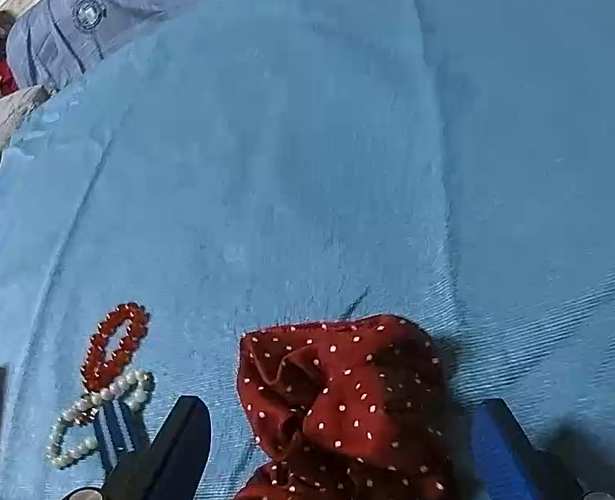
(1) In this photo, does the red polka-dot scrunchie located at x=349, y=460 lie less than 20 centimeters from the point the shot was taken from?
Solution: Yes
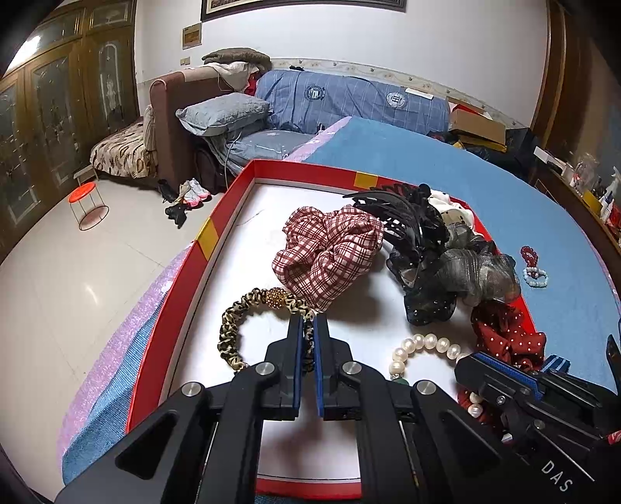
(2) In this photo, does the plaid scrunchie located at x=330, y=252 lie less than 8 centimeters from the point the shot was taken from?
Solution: No
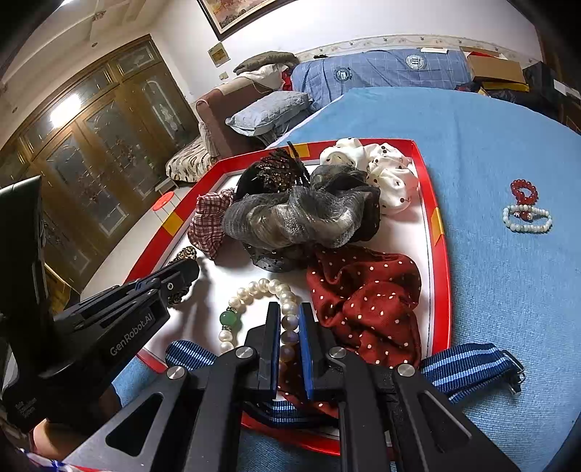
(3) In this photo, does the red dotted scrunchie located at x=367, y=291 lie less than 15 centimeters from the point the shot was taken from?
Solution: Yes
